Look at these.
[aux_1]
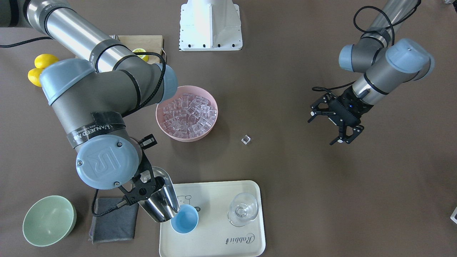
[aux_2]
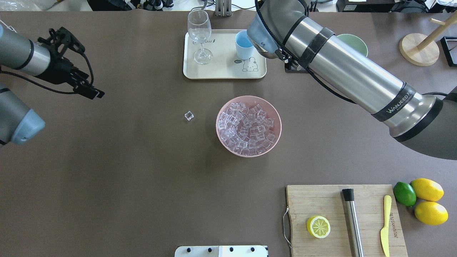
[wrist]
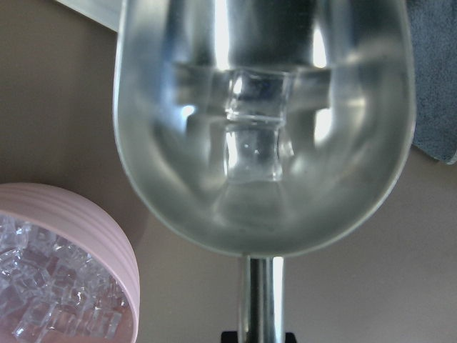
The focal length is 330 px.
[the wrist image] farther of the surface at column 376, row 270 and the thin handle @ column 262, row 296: the surface at column 376, row 270
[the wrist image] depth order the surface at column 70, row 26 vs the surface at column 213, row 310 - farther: the surface at column 213, row 310
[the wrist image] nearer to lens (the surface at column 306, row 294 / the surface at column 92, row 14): the surface at column 92, row 14
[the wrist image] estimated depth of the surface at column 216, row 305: 389 millimetres
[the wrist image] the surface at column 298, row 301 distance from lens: 384 millimetres
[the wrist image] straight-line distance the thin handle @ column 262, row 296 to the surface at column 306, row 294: 290 millimetres
